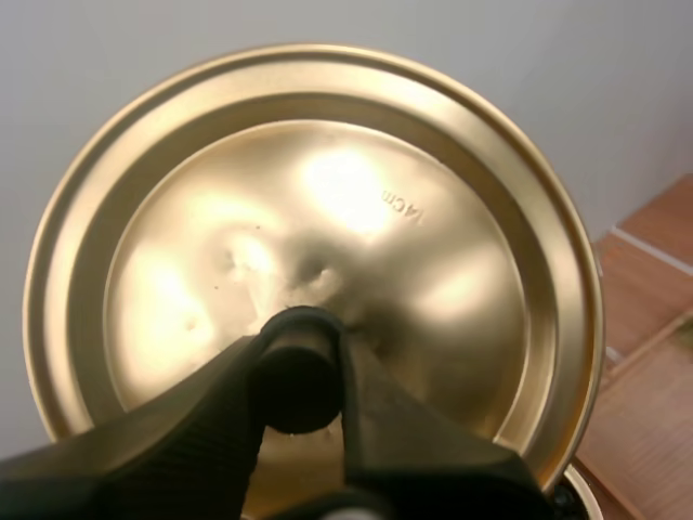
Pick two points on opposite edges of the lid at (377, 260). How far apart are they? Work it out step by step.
Physical span ≈ 16.7 cm
Opposite edges: (40, 225), (598, 284)
Span in pixels = √((598 − 40)² + (284 − 225)²) = 561 px
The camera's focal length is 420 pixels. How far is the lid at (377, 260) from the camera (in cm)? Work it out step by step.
Depth = focal length × physical span / span in pixels = 420 × 16.7 / 561 = 12.5 cm
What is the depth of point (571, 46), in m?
0.379
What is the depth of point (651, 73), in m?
0.463
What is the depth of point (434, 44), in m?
0.308
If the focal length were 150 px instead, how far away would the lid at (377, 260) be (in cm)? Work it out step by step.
Depth = focal length × physical span / span in pixels = 150 × 16.7 / 561 = 4.5 cm
